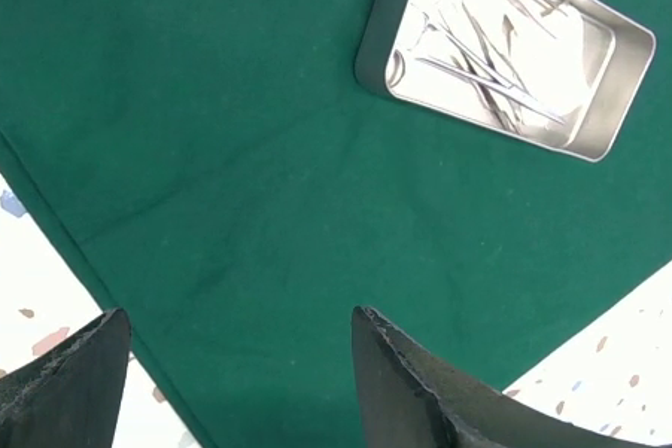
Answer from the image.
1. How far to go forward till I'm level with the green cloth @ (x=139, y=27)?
about 156 mm
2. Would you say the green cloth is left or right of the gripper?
left
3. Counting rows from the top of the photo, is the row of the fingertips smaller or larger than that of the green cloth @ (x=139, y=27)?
larger
